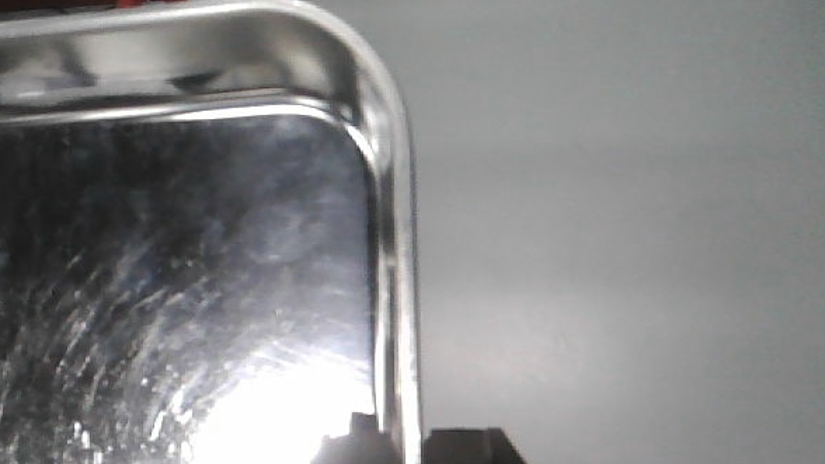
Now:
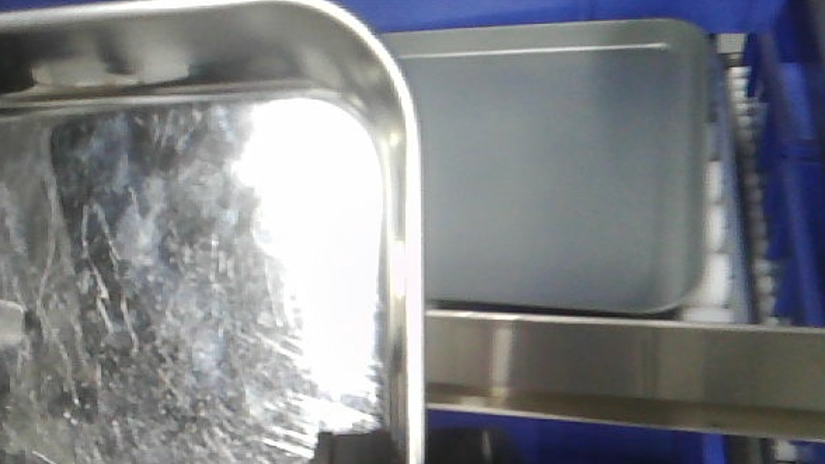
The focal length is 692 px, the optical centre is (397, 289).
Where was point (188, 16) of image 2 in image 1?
[169, 27]
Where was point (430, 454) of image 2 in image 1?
[428, 452]
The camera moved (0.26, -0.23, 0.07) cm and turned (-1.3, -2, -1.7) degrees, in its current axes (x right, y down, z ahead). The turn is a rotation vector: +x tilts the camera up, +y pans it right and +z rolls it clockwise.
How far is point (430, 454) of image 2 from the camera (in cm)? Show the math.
In image 1: (428, 452)
Lens distortion: small
Corrected for the turn = (428, 452) rotated by (1.3, 2, 1.7) degrees = (447, 437)
Parallax in x = 447 - 430 = 17 px
Pixels from centre = 447 - 397 = 50 px
Depth = (focal length * move right - pixels from centre * move ahead) / parallax = (692 * 0.26 - 50 * 0.07) / 17 = (179.92 - 3.5) / 17 = 176.42 / 17 = 10.4 cm
